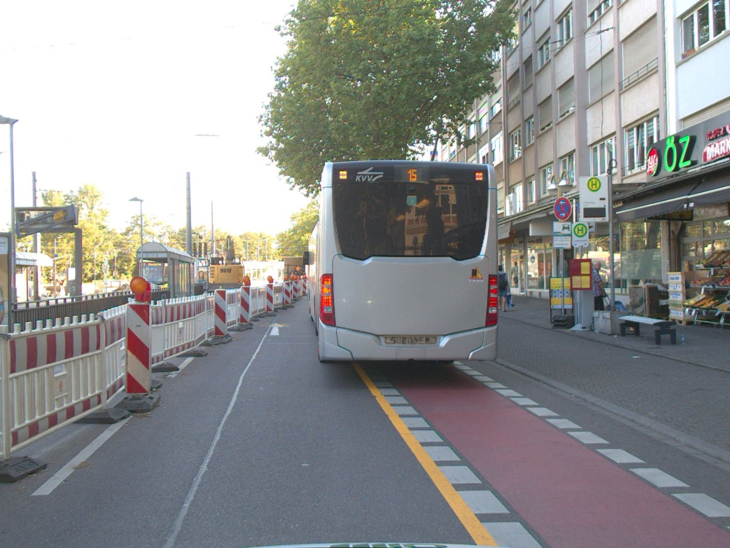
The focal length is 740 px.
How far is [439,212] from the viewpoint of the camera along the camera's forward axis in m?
9.89

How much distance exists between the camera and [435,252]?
9.87 m

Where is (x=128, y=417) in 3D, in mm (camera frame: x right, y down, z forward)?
(-2612, 1512, 8094)

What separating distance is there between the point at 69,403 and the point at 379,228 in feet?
14.9

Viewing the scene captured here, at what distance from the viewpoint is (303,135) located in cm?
3675

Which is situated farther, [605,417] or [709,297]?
[709,297]

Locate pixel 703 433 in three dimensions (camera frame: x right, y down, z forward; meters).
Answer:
(3.31, 1.48, 7.28)

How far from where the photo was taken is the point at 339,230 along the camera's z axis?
9807mm

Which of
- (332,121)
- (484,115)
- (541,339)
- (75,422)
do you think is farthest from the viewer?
(484,115)

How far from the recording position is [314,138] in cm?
3513

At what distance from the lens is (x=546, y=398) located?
9484 mm

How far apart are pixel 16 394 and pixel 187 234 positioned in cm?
4528

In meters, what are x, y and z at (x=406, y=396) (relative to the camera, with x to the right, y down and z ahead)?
(0.54, 1.51, 9.55)

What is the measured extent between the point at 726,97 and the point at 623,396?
501 inches

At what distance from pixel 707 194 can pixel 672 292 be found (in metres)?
5.14

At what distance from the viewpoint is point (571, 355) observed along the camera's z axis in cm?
1399

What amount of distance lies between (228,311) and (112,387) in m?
8.84

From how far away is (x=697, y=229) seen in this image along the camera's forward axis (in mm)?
21485

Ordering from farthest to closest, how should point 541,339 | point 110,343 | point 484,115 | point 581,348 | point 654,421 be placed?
point 484,115
point 541,339
point 581,348
point 110,343
point 654,421

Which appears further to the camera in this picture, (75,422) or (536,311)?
(536,311)

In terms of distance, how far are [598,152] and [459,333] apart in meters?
20.3

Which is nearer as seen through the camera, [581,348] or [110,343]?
[110,343]

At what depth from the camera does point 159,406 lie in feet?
28.5
